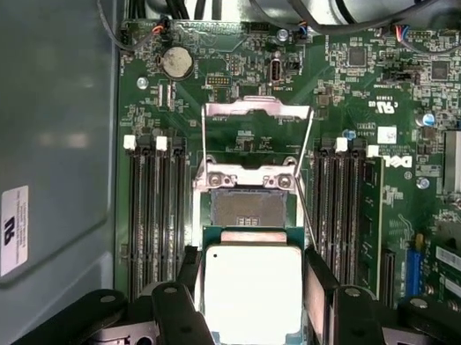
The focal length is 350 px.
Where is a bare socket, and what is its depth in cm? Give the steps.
Location: (248, 206)
Edges: (211, 207), (293, 207)
Apparent size = 293 - 211 = 82 px
Physical size ≈ 5.6 cm
Depth = focal length · physical size / apparent size = 350 · 5.6 / 82 = 23.9 cm
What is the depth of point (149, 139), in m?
0.22
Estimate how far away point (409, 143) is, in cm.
24.0
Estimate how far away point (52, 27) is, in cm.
14.4
